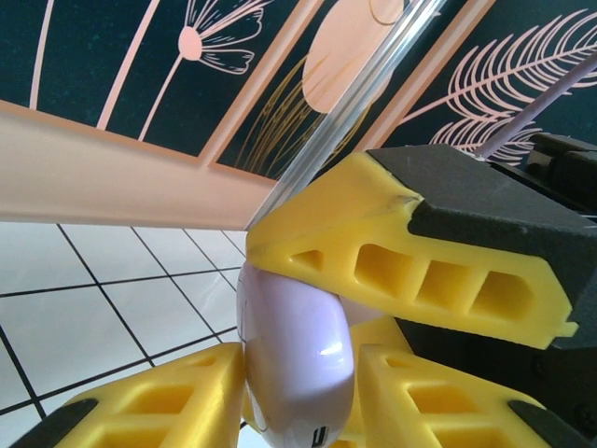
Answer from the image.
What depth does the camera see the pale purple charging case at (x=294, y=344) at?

approximately 7.3 centimeters

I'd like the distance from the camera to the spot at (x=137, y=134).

approximately 46.0 centimeters

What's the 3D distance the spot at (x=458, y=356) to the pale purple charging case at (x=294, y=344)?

approximately 7.5 centimeters

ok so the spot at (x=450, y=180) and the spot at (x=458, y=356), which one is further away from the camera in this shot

the spot at (x=458, y=356)

